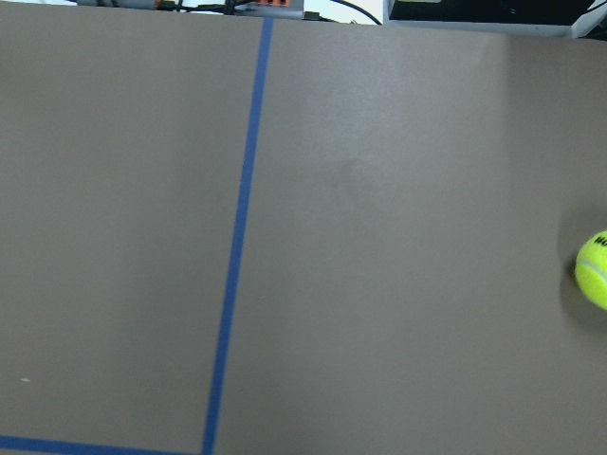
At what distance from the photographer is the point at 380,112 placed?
1.339 ft

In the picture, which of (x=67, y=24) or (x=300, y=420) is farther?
(x=67, y=24)

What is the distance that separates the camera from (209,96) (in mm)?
412

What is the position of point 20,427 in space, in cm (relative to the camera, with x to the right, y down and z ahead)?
(-23.6, 16.7, 36.1)

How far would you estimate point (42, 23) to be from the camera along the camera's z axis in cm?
42.6

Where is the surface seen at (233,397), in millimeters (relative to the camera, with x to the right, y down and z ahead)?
(-58, 143, 365)

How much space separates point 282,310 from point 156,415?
13.4 centimetres

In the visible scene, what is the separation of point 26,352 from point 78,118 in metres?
0.21

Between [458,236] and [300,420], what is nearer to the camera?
[300,420]

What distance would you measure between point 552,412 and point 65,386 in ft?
1.34

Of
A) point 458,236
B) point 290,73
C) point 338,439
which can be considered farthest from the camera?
point 290,73

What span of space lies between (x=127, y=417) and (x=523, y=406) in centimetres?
32.9

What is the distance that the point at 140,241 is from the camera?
38.8 cm

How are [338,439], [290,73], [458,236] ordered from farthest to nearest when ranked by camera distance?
[290,73] → [458,236] → [338,439]

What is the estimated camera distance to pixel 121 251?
387mm

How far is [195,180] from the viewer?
0.40 metres

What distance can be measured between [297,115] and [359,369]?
23.4 centimetres

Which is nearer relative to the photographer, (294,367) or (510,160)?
(294,367)

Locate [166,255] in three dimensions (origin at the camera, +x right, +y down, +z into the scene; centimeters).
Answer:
(-12.1, 2.6, 38.6)

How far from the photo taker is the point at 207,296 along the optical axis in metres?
0.38

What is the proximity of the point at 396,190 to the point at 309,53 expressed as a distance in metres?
0.16

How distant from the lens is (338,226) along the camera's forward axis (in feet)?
1.28

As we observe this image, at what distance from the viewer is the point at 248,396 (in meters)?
0.36
